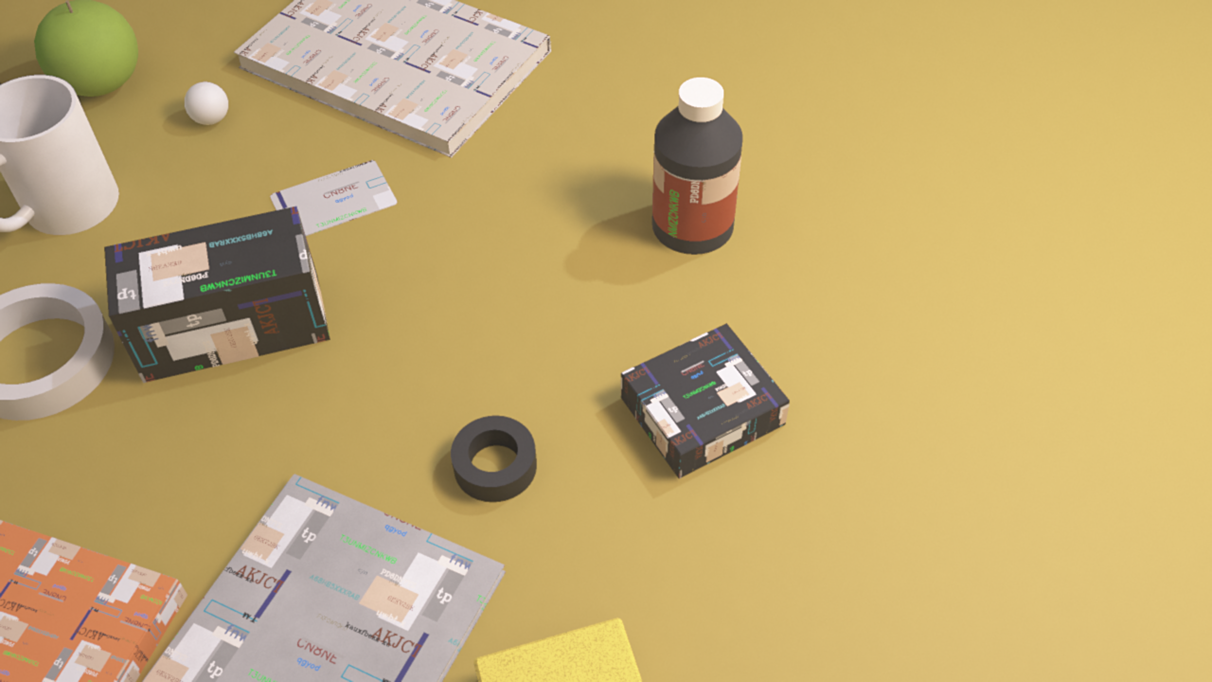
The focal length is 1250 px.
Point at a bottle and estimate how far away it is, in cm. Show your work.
Pixel: (696, 170)
Edges: (653, 163), (739, 168)
Apparent span = sqrt((739 - 653)^2 + (168 - 163)^2) = 86 px
Actual span ≈ 6.0 cm
Depth = focal length * actual span / apparent span = 1250 * 6.0 / 86 = 87.2 cm
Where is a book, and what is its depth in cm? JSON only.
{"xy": [399, 62], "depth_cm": 103.8}
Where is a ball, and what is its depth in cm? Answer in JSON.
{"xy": [205, 103], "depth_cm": 99.5}
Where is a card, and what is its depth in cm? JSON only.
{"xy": [337, 197], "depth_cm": 96.6}
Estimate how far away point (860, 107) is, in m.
1.02
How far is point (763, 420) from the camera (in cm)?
81.1
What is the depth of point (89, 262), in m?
0.93
